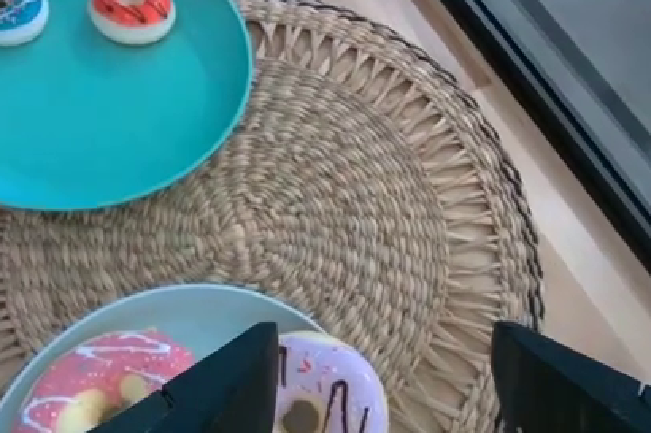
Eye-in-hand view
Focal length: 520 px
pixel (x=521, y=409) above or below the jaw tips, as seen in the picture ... below
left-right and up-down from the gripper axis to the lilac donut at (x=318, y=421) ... 2.4 cm to the left, 9.3 cm down
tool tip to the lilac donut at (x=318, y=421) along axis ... 9.7 cm
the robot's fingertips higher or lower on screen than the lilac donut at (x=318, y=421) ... higher
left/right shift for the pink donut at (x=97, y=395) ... 12.1 cm to the left
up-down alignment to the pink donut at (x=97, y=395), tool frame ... 8.0 cm down
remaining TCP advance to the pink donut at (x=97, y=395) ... 9.6 cm
